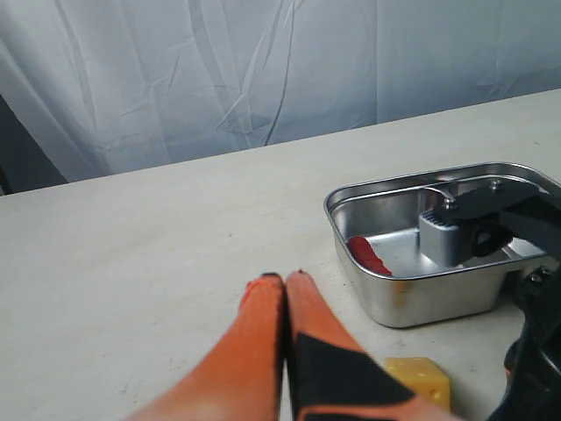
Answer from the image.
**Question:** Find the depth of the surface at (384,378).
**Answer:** ~0.069 m

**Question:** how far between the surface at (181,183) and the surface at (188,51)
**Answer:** ~0.208 m

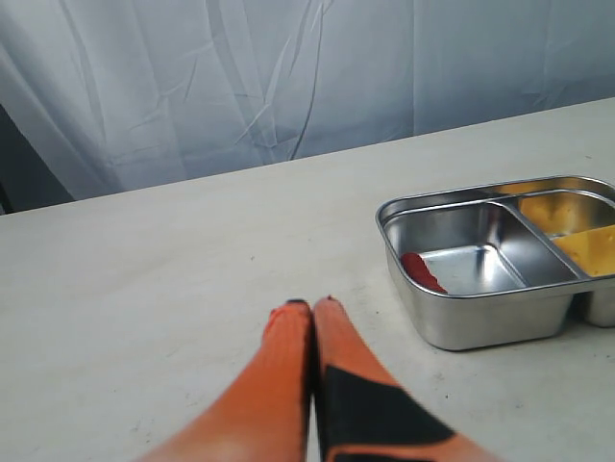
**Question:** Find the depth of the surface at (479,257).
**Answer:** ~0.438 m

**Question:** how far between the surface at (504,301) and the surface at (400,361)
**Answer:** ~0.083 m

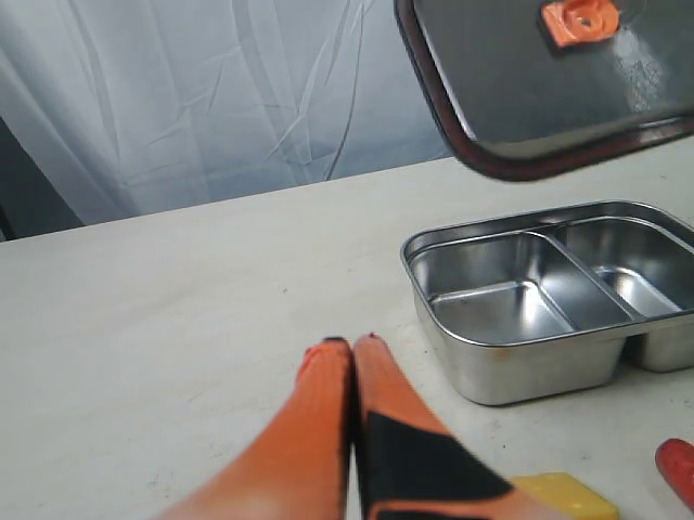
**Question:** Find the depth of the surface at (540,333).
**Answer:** ~0.398 m

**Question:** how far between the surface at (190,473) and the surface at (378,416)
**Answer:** ~0.274 m

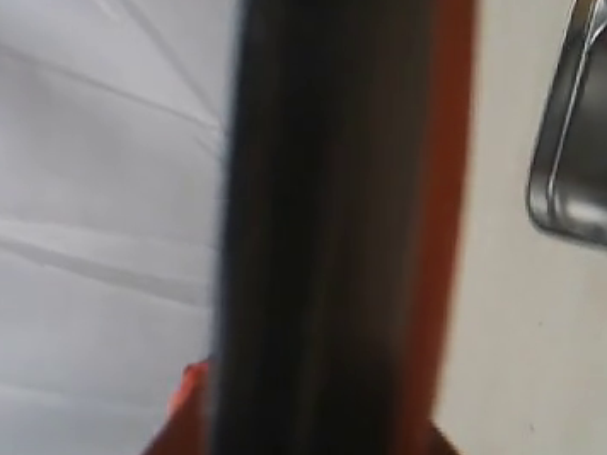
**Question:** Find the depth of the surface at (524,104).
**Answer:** ~0.625 m

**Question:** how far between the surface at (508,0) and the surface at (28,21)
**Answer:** ~0.412 m

